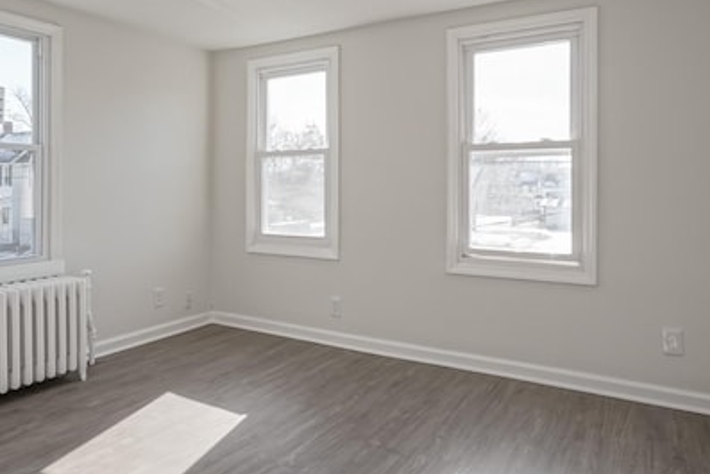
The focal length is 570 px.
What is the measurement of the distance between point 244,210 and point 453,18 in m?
2.36

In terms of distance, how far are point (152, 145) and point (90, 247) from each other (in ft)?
3.27

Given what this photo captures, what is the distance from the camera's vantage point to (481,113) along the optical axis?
4031mm

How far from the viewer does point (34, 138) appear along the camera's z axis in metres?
3.68

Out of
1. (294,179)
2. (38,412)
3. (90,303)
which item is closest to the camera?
(38,412)

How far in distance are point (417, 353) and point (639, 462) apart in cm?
175

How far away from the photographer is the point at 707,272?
3.36m

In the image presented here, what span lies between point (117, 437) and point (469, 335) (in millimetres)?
2385

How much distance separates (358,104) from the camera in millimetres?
4427

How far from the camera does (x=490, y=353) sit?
4.01m

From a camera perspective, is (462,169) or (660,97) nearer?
(660,97)

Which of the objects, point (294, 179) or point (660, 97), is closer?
point (660, 97)

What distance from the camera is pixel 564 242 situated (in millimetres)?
3805

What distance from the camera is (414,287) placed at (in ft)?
14.1

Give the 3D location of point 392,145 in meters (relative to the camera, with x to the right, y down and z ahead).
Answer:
(0.27, -0.69, 4.31)

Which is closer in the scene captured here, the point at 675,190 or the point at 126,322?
the point at 675,190

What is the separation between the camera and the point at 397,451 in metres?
2.81

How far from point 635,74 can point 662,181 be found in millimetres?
655

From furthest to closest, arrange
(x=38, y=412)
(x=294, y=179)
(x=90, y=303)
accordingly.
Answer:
(x=294, y=179), (x=90, y=303), (x=38, y=412)

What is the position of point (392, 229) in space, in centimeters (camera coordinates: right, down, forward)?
(27, -6, 435)

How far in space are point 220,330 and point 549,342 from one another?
8.92ft

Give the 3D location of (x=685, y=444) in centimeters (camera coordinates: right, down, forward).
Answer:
(161, 101, 296)

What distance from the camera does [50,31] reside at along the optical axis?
3.67 m
